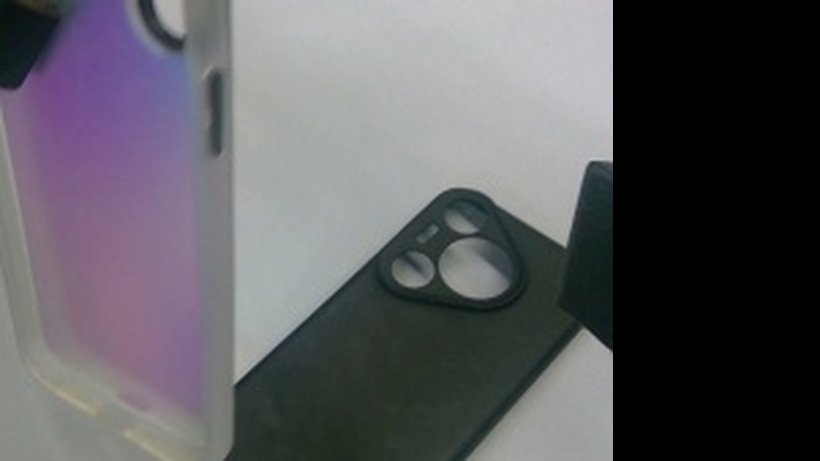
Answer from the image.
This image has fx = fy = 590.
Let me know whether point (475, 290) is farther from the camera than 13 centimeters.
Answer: yes
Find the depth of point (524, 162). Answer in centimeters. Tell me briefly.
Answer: Estimated at 29.6 centimeters.
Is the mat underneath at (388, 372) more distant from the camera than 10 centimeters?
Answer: yes
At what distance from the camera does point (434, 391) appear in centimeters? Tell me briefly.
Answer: The depth is 23.0 centimeters.
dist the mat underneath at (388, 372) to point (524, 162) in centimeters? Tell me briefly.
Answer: About 12.8 centimeters apart.
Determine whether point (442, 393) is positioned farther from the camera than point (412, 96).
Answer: no
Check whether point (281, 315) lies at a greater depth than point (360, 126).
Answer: no
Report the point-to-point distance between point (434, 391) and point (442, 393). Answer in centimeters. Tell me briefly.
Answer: approx 0.3 centimeters
